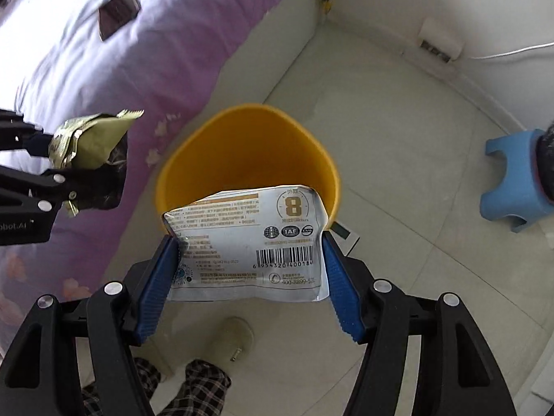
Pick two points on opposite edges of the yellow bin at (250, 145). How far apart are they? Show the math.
Actual size ≈ 21.3 cm
Edge pixels: (169, 157), (334, 164)
Size in pixels = sqrt((334 - 169)^2 + (164 - 157)^2) = 165 px
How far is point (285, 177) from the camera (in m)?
0.511
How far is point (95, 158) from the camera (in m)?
0.124
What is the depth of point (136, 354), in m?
0.553
